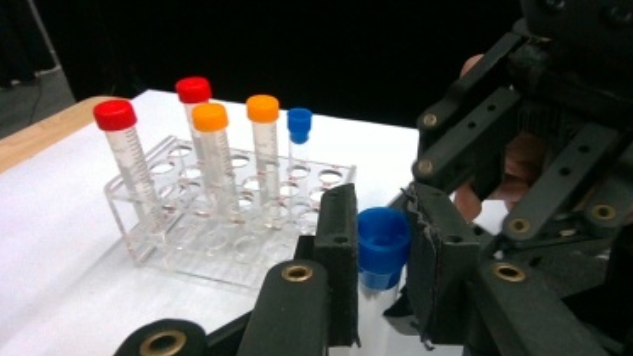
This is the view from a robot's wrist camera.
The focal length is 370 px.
(1) If the camera focused exactly on the blue cap at 384,233, would the orange cap at 209,116 be blurred because it lies behind the focus or in front of the focus?
Solution: Behind the focus
(2) From the camera's view, the space between the blue cap at 384,233 and the orange cap at 209,116 lies on which side of the blue cap at 384,233, right or left?
Solution: Left
(3) To bring the blue cap at 384,233 into the middle of the view after focusing on the orange cap at 209,116, should I tell the operator to pan left or right?
Solution: Right
(4) Suppose the orange cap at 209,116 and the blue cap at 384,233 were aligned directly in front of the lens, one behind the other. Which would hide the other, the blue cap at 384,233 or the orange cap at 209,116?
Solution: The blue cap
